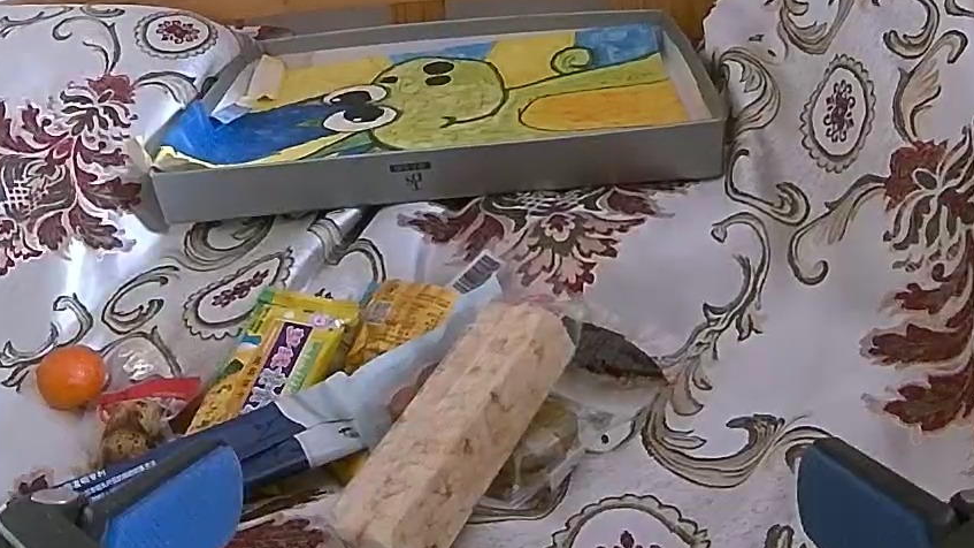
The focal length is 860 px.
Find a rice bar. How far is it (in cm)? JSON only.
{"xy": [397, 518], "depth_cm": 27.7}
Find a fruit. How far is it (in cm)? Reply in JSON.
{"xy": [71, 372], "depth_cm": 39.4}
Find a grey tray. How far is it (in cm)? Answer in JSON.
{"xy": [653, 154], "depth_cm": 48.8}
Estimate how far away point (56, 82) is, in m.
0.567
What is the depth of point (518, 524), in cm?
30.7
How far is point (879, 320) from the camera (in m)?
0.354
